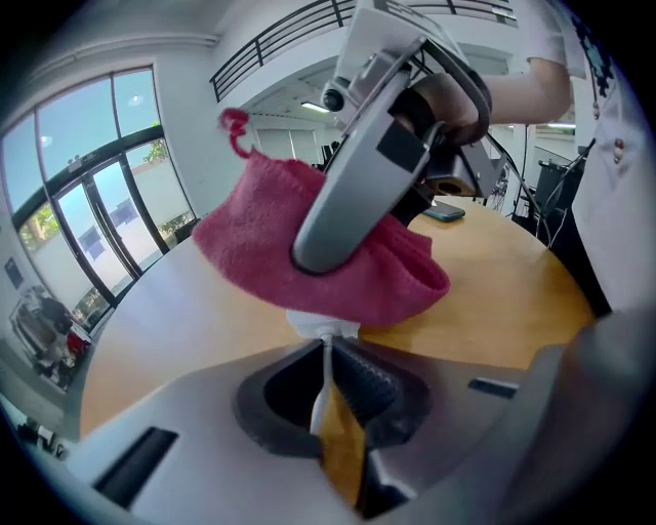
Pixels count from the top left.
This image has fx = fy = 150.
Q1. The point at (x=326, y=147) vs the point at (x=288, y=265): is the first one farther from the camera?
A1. yes

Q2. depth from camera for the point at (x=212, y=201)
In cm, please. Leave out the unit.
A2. 309.3

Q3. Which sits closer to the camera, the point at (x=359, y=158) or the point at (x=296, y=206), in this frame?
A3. point at (x=359, y=158)

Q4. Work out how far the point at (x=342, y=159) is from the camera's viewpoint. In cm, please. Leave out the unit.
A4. 6.6

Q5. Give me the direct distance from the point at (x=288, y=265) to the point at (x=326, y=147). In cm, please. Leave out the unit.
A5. 726.9

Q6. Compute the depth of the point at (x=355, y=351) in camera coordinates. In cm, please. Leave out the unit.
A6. 6.6

